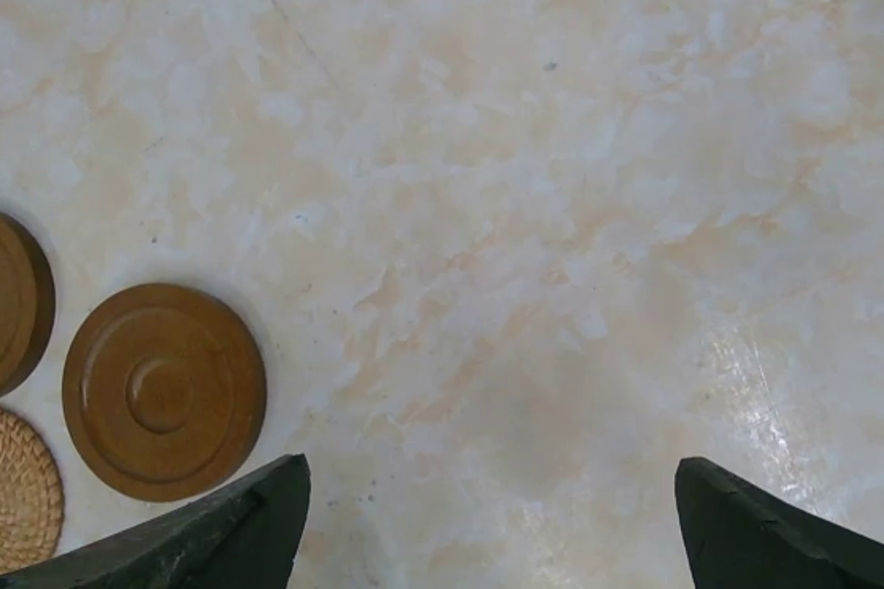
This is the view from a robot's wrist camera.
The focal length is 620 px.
the woven tan coaster seen at (29, 478) left-right offset from the gripper axis - 25.1 cm to the left
remaining stroke from the gripper tips to the woven tan coaster seen at (29, 478) - 9.1 cm
